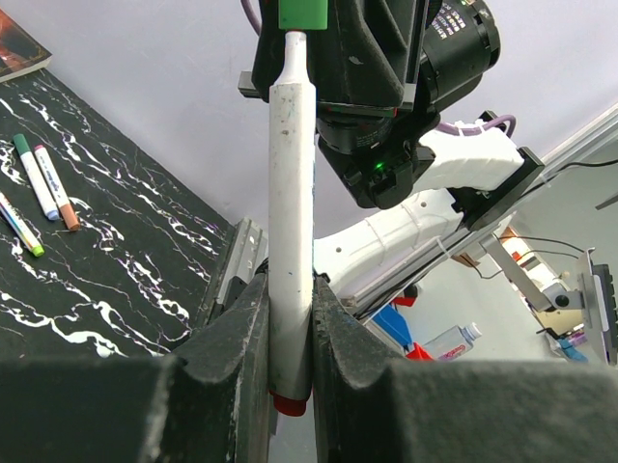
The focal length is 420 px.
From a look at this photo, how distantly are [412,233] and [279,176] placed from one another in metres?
0.42

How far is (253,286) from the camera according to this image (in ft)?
0.42

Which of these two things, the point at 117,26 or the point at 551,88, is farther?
the point at 551,88

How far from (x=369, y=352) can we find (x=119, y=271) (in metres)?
0.45

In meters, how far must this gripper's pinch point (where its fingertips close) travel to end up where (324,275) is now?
0.34

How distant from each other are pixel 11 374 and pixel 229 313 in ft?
0.24

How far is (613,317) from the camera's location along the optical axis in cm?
60.3

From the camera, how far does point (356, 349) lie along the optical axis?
8.3 cm

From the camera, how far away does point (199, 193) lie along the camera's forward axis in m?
0.74

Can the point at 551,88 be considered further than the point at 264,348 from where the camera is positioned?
Yes

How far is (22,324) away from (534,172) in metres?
0.53

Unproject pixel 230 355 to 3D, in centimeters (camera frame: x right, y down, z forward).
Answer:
(-1.5, 2.4, 8.0)

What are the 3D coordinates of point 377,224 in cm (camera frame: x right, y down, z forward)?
(8.2, -0.9, 51.2)

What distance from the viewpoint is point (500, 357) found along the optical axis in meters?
2.61

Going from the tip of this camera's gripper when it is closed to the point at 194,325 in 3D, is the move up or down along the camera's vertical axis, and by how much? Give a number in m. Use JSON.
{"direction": "down", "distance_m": 0.095}

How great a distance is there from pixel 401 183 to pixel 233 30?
1.517 ft

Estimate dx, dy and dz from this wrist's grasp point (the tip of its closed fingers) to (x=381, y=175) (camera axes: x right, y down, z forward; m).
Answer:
(0.059, -0.061, 0.157)

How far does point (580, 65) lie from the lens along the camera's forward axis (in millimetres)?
676

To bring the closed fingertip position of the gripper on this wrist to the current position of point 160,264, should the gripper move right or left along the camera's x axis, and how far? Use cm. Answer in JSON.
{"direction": "left", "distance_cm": 18.4}

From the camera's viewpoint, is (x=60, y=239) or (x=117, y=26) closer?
(x=60, y=239)

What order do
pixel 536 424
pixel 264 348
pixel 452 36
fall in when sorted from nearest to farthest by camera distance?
pixel 536 424 → pixel 264 348 → pixel 452 36

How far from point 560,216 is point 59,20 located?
11.763 feet

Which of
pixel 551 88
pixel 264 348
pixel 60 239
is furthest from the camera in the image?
pixel 551 88

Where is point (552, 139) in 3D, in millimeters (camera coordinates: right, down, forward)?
(422, -160, 731)

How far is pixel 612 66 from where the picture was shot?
2.218 ft

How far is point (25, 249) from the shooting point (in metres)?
0.39

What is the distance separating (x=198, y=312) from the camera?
20.69 inches
